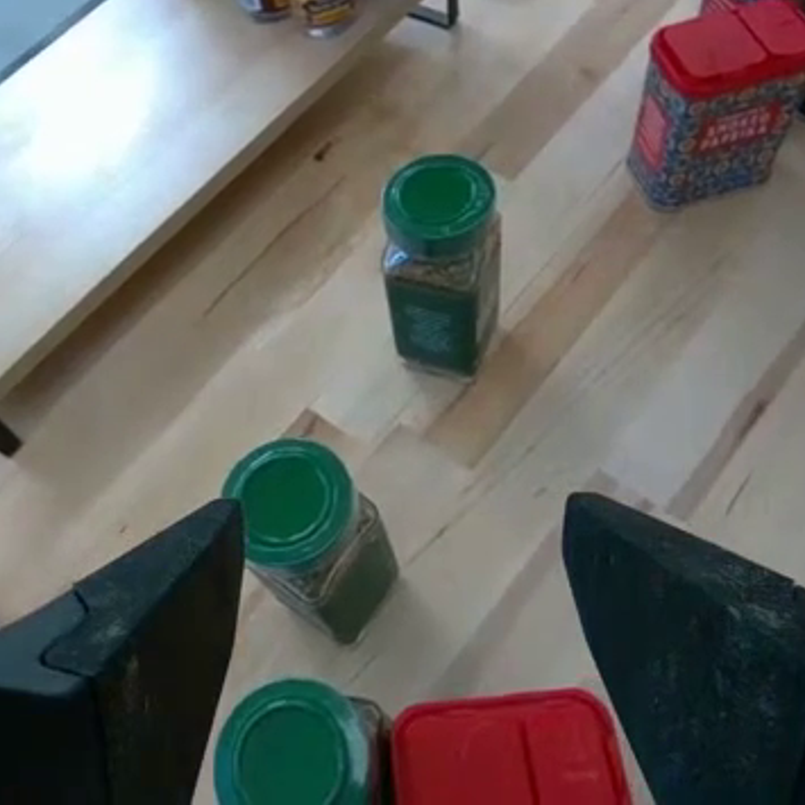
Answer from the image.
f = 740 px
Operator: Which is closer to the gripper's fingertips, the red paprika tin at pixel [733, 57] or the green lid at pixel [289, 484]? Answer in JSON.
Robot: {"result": "green lid"}
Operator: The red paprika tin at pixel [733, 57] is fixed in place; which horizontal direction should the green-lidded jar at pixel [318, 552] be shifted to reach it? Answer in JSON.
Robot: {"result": "right"}
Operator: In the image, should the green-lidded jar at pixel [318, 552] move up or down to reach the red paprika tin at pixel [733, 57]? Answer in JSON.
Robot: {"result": "up"}
